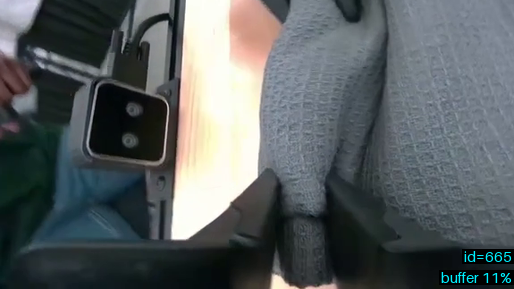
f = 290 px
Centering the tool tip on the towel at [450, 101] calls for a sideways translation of 0.051m right.
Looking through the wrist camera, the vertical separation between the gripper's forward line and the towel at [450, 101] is 0.029m up.
